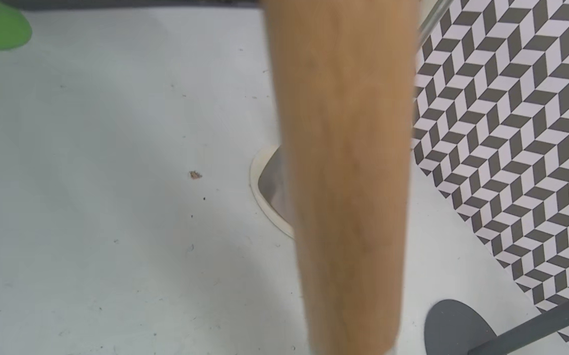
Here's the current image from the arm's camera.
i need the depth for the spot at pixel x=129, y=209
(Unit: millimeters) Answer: 294
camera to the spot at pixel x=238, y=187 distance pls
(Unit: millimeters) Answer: 370
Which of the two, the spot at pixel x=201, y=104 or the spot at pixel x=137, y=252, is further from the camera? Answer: spot at pixel x=201, y=104
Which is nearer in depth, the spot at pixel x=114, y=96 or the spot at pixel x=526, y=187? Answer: spot at pixel x=114, y=96
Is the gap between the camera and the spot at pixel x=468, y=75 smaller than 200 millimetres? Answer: no
